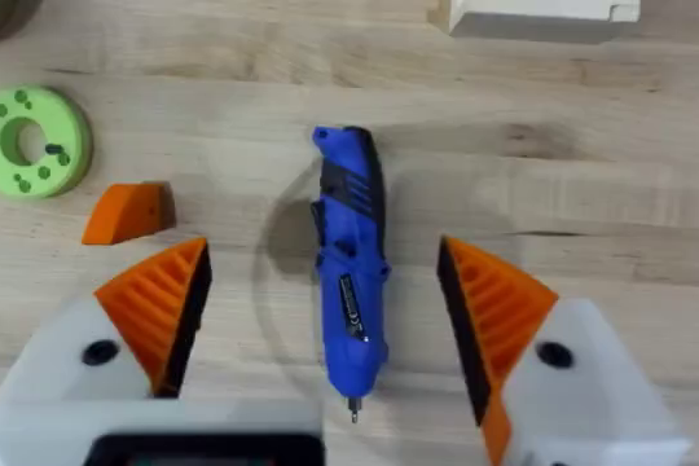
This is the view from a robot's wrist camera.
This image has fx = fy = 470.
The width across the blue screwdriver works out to 51 mm.
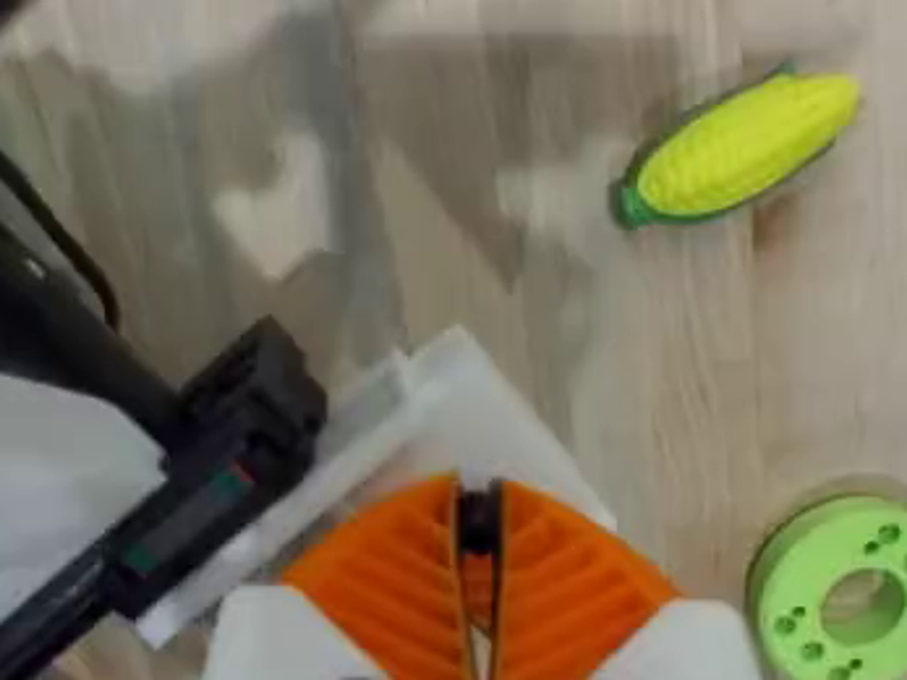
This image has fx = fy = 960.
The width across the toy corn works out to 37 mm.
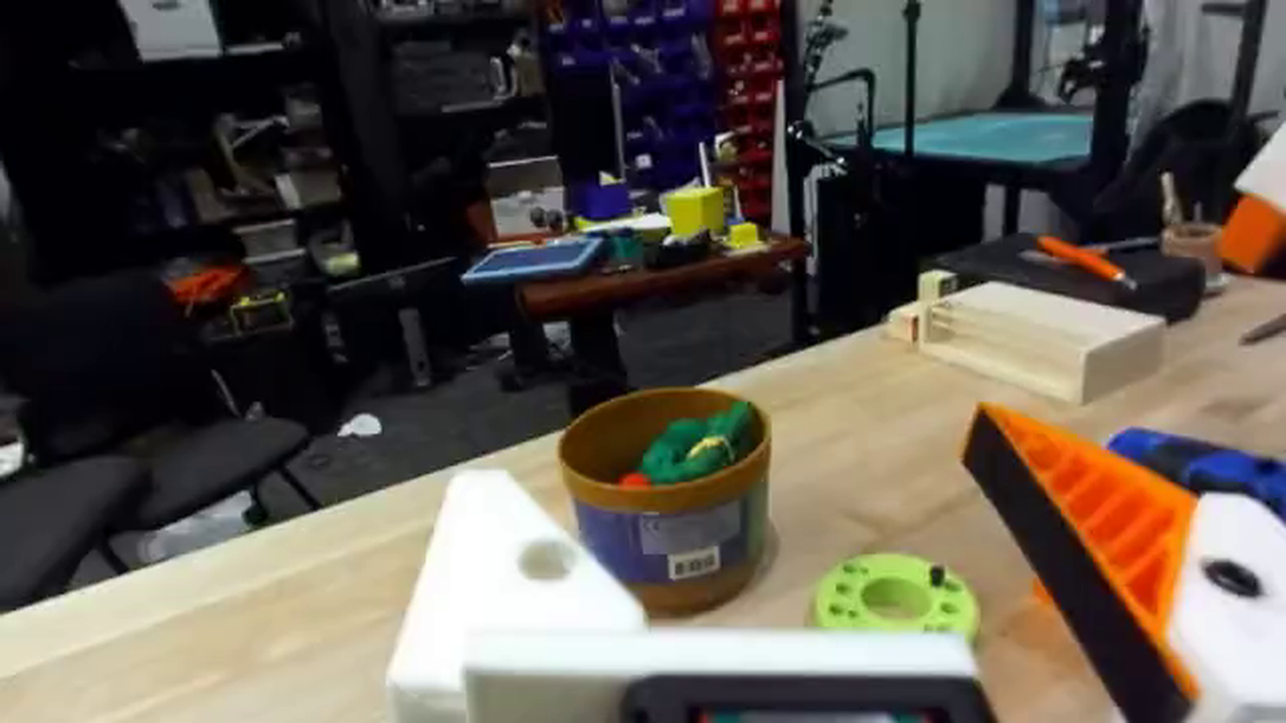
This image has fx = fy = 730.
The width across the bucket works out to 121 mm.
